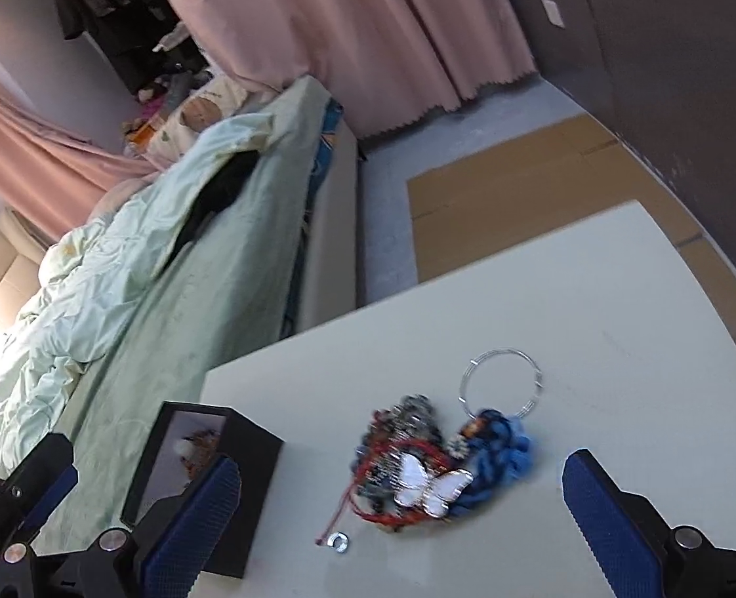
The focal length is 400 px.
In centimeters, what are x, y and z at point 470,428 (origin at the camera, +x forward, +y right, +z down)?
(20.5, 5.5, 6.9)

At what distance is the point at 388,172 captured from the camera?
59.62 inches

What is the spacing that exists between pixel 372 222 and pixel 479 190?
14.67 inches

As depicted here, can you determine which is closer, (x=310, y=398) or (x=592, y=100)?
(x=310, y=398)

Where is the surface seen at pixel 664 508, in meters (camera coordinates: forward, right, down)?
(0.136, 0.143, 0.098)

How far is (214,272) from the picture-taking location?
0.610 meters

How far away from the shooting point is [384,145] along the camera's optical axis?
1.704 metres

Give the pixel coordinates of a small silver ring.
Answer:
(340,543)

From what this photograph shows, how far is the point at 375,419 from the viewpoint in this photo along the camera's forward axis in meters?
0.267

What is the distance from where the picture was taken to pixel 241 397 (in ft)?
1.196

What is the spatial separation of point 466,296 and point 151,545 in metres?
0.267

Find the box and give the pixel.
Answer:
(248, 477)

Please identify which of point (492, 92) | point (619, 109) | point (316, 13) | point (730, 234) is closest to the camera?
point (730, 234)

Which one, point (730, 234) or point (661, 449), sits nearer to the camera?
point (661, 449)

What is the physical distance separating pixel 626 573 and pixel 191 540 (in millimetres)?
97

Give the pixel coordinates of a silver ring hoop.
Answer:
[500,380]

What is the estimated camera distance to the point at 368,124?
160.5 cm

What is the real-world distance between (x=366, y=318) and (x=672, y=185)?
35.46 inches

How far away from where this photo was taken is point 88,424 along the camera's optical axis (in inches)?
21.95

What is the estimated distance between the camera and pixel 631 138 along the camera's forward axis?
34.73 inches
